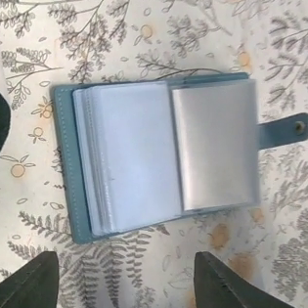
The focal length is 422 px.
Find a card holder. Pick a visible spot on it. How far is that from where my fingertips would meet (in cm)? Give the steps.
Where the fingertips would meet: at (127, 255), depth ≈ 14.9 cm
Card holder: at (161, 154), depth ≈ 29.1 cm
Forward = object depth − fingertip depth = 29.1 − 14.9 = 14.2 cm
Right of the fingertips ≈ 2.1 cm
Down from the fingertips ≈ -5.2 cm
Total distance = √(forward² + right² + down²) = √(14.2² + 2.1² + (-5.2)²) = 15.3 cm
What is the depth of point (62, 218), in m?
0.279
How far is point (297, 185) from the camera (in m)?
0.391
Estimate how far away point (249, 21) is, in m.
0.345
